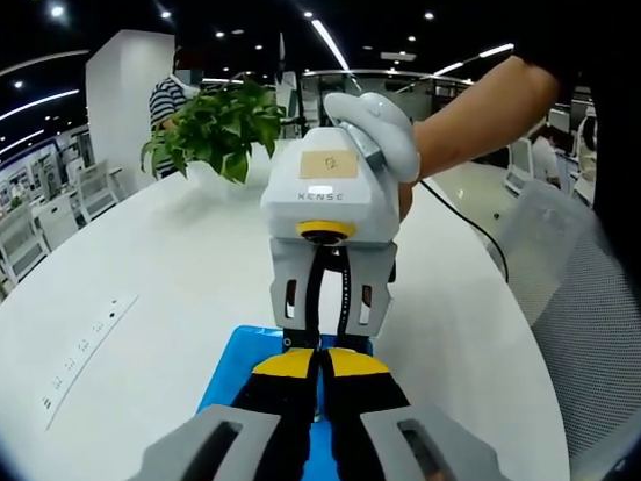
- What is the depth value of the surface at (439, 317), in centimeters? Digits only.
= 26.4
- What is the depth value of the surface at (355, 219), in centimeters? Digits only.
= 10.3
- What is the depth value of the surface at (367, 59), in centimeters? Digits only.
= 455.4
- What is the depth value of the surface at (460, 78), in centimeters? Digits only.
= 445.2
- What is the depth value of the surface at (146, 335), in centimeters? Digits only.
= 24.4
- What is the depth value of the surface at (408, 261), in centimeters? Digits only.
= 36.6
